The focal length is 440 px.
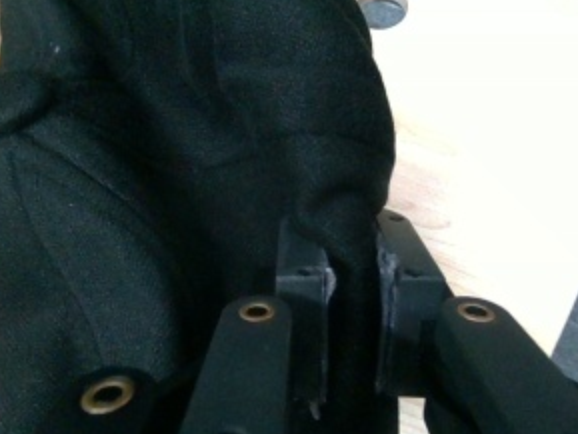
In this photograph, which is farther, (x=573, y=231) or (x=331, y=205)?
(x=573, y=231)

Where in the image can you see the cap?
(175,187)

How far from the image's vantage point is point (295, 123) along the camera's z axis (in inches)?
3.80

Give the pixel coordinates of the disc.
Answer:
[381,5]

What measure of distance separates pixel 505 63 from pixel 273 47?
1.161ft

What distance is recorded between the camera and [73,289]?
0.387ft

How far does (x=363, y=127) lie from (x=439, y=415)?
0.198 ft

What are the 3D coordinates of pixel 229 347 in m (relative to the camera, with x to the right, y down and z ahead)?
(-0.009, 0.020, 0.066)

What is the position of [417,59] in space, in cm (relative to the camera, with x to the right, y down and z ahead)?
(11.6, -14.3, 39.3)

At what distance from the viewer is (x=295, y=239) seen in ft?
0.32

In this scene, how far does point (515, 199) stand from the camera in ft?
1.15

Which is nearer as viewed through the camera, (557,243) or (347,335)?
(347,335)

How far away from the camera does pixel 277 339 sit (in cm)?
6.8

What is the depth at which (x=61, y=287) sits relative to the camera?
0.12 m

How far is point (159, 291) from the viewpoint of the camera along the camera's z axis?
0.11 m

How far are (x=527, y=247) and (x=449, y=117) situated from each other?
0.13 meters

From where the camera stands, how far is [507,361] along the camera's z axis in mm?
61

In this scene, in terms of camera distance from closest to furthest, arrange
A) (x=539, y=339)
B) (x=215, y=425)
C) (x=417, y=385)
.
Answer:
1. (x=215, y=425)
2. (x=417, y=385)
3. (x=539, y=339)

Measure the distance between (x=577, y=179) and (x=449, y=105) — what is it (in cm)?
11.9
